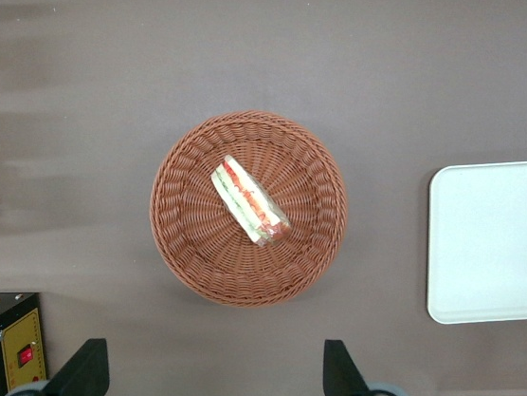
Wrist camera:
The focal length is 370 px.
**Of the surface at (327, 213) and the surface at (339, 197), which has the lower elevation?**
the surface at (327, 213)

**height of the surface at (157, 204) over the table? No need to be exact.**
5 centimetres

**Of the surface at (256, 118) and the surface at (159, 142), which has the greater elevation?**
the surface at (256, 118)

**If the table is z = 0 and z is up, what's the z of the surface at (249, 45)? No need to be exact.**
0 centimetres

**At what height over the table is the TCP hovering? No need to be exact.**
45 centimetres

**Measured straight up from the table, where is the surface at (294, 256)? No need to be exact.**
2 centimetres

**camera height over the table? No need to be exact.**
60 centimetres

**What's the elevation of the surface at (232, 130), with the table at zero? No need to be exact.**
4 centimetres

